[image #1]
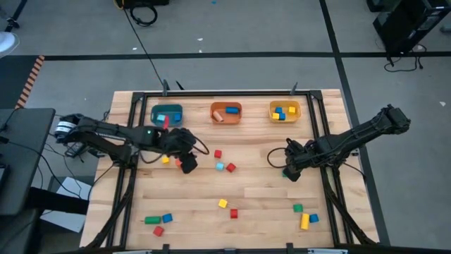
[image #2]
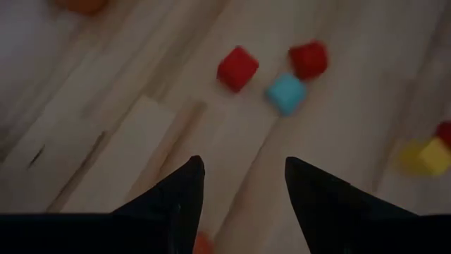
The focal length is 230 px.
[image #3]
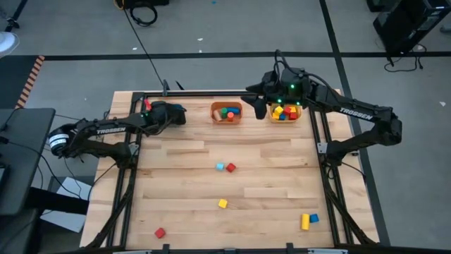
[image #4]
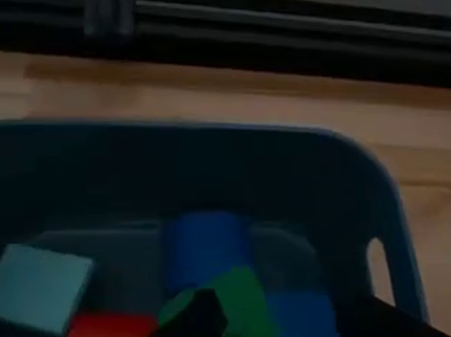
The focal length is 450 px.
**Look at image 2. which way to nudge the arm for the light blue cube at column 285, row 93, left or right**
Right for the light blue cube at column 285, row 93.

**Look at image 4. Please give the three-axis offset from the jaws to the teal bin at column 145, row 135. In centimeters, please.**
Looks like 4.4 centimetres to the left, 3.4 centimetres up and 5.8 centimetres forward.

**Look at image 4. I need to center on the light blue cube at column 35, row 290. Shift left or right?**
left

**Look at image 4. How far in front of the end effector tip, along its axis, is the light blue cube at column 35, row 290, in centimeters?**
4.8 centimetres from the fingertips.

